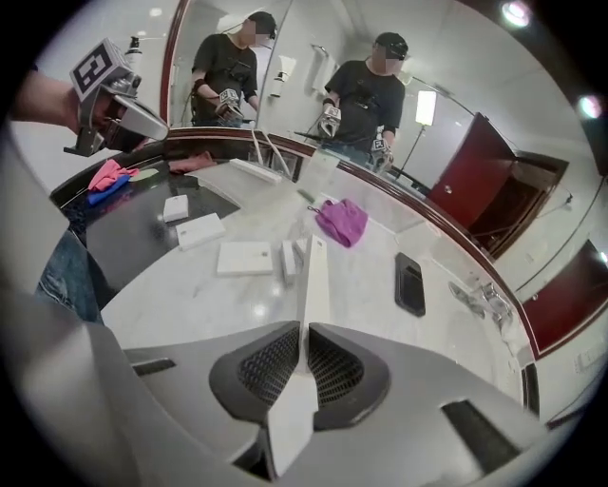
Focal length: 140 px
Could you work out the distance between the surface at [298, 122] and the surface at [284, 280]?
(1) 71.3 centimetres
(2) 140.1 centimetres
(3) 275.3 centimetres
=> 2
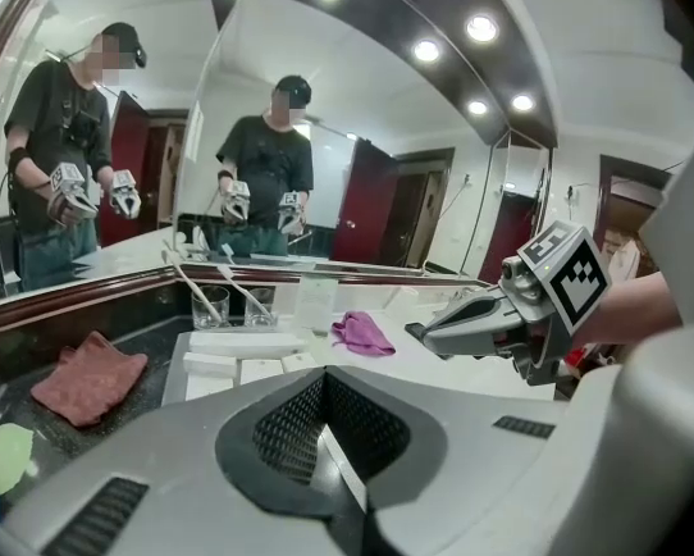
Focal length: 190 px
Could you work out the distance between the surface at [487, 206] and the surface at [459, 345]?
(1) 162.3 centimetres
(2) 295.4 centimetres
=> 1
